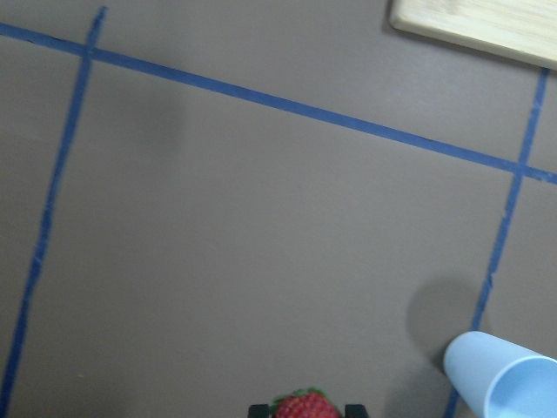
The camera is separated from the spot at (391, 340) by 15 in.
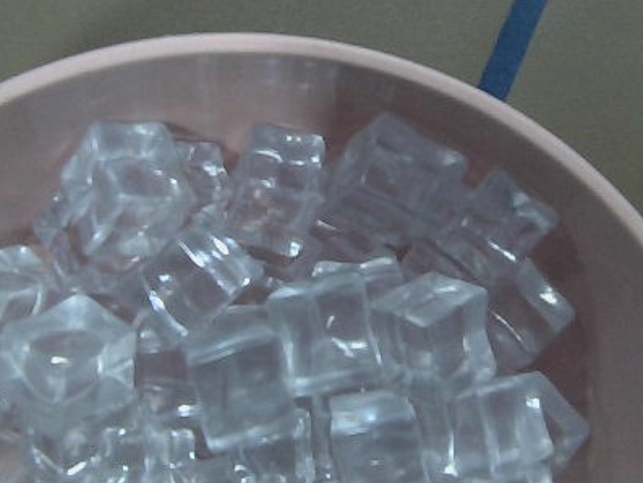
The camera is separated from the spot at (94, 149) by 7 in.
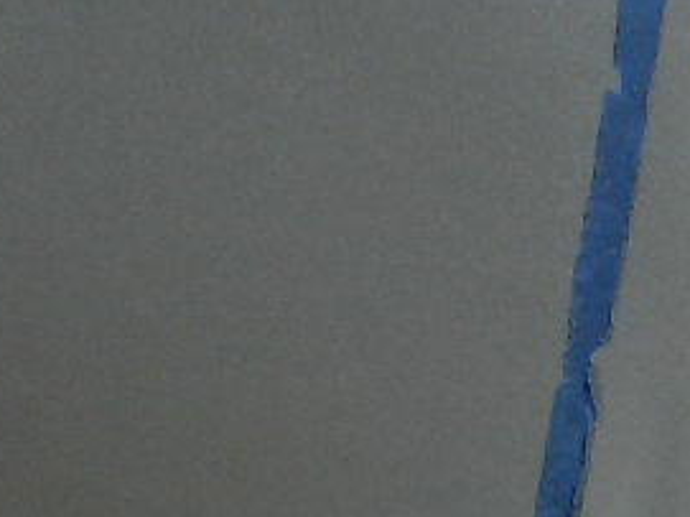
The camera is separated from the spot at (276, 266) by 10 in.
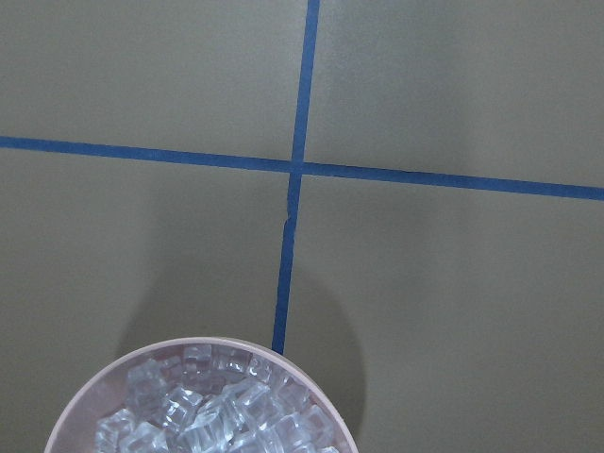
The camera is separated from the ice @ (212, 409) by 12 in.
